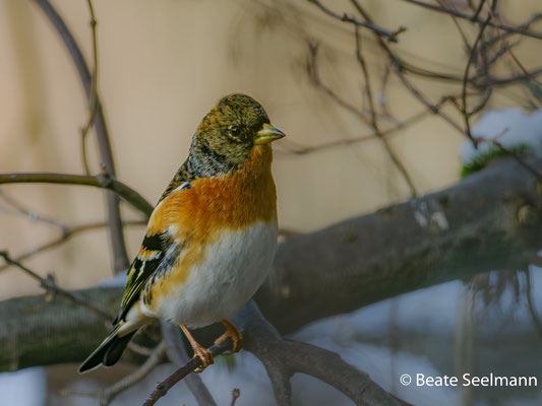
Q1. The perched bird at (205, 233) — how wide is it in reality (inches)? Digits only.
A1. 2.2

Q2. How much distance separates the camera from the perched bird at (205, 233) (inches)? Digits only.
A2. 16.9

